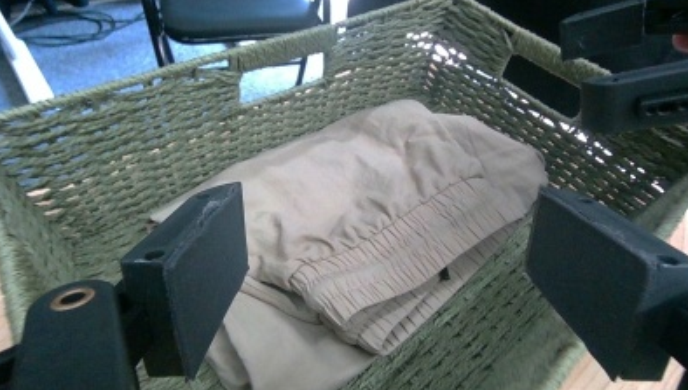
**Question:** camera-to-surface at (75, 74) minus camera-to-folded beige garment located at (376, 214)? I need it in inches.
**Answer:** 43.8 inches

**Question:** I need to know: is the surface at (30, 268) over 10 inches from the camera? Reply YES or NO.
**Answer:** NO

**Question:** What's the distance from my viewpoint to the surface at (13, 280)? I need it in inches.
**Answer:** 5.6 inches

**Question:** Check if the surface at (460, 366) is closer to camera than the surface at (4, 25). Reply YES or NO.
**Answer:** YES

